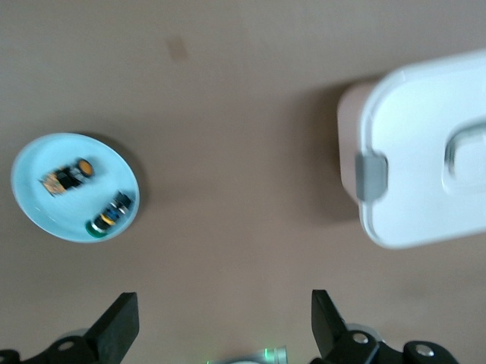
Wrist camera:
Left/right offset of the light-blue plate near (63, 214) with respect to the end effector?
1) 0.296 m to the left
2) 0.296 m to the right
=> 1
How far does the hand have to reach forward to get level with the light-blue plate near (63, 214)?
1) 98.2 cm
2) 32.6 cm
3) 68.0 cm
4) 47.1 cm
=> 2
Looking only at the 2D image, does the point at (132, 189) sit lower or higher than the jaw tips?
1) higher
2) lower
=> 1
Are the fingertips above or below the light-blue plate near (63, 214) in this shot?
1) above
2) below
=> 2
